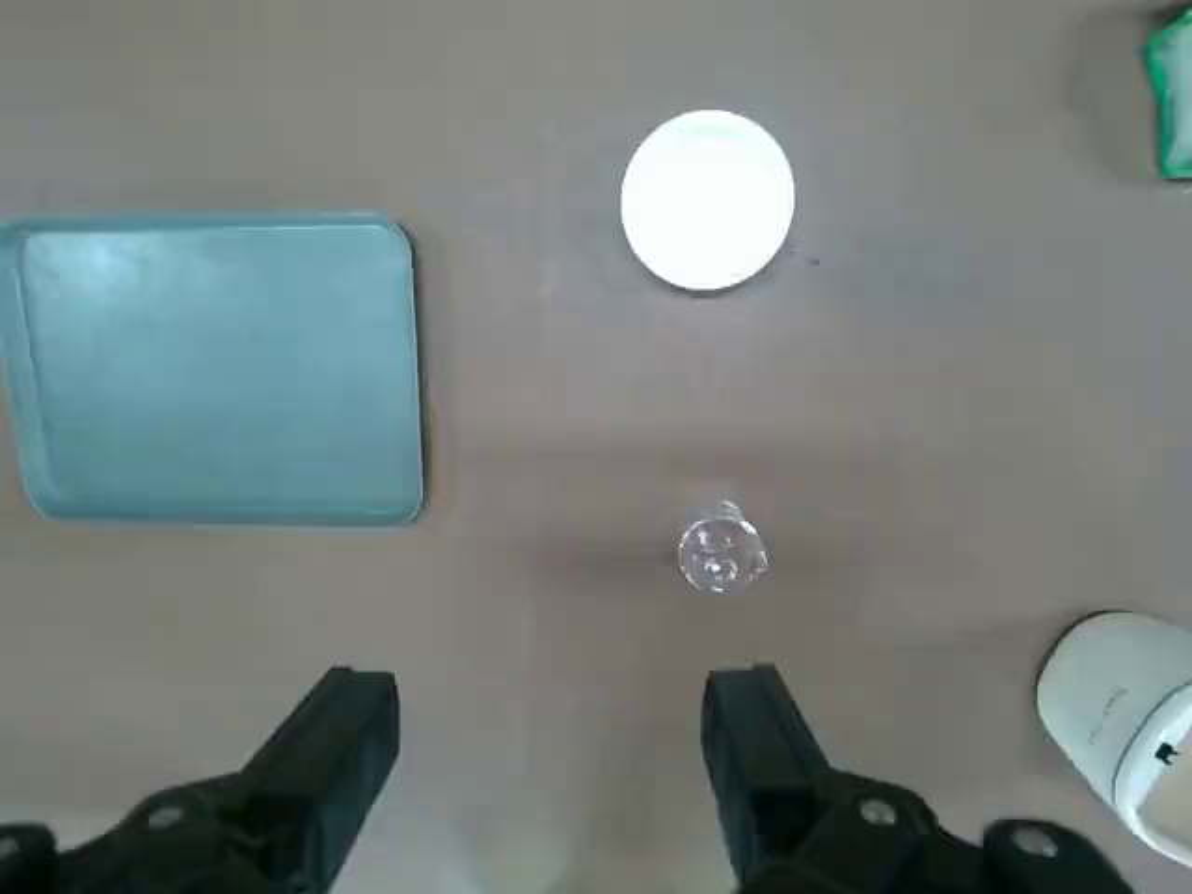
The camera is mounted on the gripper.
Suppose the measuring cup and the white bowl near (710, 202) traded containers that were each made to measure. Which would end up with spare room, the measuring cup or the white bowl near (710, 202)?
the measuring cup
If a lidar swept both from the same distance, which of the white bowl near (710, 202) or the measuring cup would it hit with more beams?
the white bowl
